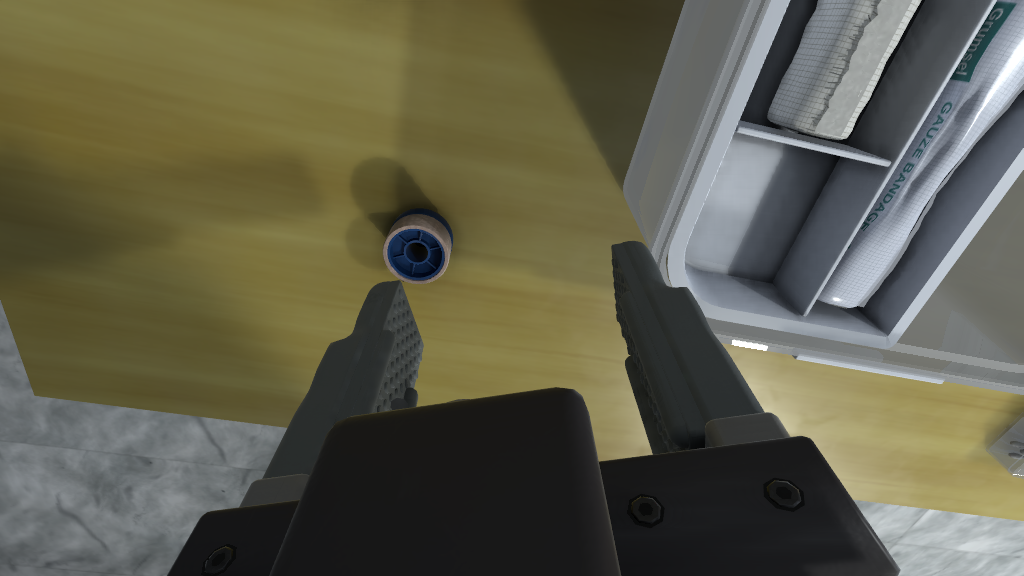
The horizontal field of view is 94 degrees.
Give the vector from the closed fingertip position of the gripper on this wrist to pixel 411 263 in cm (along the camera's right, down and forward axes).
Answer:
(-5.7, -1.7, 11.3)

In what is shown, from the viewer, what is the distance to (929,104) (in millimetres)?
161

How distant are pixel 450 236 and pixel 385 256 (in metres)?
0.038

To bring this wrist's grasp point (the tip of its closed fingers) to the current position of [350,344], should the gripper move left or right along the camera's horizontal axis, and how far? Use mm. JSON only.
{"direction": "left", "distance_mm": 42}

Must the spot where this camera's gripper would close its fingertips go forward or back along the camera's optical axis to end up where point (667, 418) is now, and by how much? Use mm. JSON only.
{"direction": "back", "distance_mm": 68}

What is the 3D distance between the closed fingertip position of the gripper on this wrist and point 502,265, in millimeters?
137

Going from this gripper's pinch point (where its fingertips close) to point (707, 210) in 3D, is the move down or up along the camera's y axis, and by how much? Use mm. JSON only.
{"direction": "up", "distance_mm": 37}

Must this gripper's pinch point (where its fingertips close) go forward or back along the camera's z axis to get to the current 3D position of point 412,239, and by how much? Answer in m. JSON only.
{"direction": "forward", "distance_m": 0.105}

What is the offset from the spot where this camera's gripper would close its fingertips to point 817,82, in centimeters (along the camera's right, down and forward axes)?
(10.3, -7.3, 0.3)

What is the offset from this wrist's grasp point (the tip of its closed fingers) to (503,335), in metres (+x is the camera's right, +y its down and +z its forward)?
(-0.006, 0.029, 0.162)

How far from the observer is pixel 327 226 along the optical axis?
0.916ft

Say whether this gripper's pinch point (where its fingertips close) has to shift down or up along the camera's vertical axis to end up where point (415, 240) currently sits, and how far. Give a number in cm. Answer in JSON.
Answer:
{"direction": "up", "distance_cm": 2.9}

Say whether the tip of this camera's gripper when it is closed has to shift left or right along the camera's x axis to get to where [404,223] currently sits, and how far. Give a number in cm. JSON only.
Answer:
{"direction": "left", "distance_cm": 5.8}

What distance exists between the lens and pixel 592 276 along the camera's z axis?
30.0 centimetres

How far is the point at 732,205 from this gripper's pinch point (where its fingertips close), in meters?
0.113

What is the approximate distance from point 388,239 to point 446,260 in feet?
0.108

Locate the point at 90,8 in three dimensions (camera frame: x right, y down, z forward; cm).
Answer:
(-19.7, -13.1, 22.3)

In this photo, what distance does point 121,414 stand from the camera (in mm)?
1286

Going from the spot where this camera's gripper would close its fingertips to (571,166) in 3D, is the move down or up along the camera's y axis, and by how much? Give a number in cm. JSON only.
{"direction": "up", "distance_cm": 7.1}

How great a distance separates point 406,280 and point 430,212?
0.041 metres
